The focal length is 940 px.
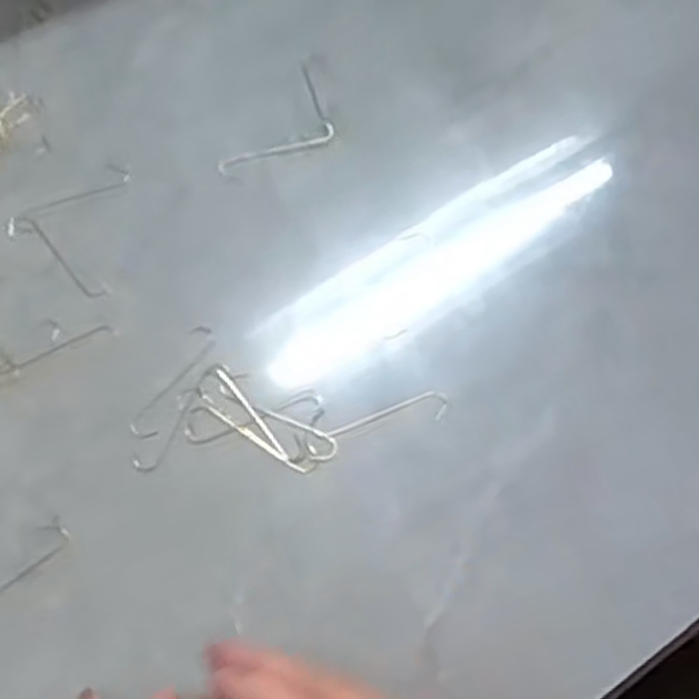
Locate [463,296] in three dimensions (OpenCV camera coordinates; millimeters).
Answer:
(55, -23, 467)

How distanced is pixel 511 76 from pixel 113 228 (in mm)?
239

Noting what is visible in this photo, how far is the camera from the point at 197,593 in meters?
0.39

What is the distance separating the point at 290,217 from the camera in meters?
0.49

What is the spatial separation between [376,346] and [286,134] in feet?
0.45

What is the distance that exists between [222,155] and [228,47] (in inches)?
2.89

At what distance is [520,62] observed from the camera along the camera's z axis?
0.56 m

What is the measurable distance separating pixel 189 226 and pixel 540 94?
210mm

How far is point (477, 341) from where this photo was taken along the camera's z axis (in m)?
0.46

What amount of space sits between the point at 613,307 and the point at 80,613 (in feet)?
0.95

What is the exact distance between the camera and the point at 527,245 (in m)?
0.48

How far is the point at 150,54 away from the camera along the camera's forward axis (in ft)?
1.76

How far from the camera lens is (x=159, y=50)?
53.8 cm

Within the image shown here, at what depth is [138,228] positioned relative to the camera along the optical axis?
1.579ft

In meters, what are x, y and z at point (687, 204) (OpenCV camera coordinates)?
(0.173, -0.072, 0.505)

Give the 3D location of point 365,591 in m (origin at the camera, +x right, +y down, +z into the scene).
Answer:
(0.007, 0.104, 0.391)

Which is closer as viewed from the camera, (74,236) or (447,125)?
(74,236)

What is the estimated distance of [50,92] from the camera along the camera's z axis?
20.52 inches

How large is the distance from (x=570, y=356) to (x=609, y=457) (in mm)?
53

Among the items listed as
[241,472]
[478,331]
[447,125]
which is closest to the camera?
[241,472]

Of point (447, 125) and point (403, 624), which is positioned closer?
point (403, 624)

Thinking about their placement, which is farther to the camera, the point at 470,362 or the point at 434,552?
the point at 470,362

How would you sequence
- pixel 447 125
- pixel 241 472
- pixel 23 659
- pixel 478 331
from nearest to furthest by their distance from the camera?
pixel 23 659 → pixel 241 472 → pixel 478 331 → pixel 447 125
